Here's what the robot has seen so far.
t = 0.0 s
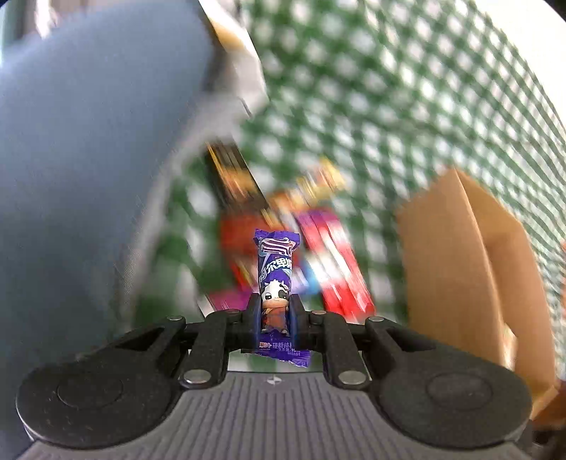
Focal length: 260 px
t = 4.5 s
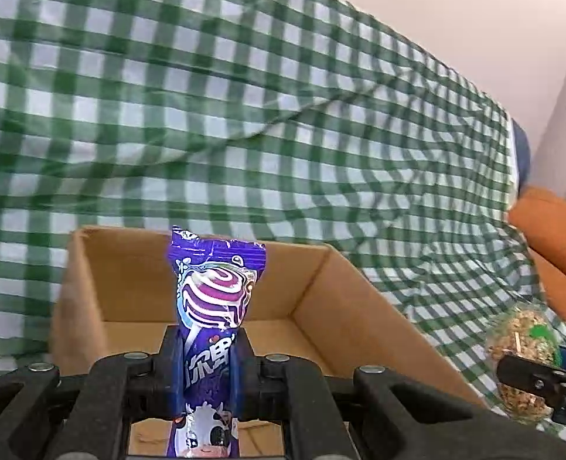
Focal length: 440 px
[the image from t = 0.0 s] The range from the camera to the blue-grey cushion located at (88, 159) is 11 centimeters.
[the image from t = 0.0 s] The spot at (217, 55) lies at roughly 28 centimeters from the camera.
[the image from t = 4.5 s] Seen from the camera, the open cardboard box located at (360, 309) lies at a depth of 43 centimeters.
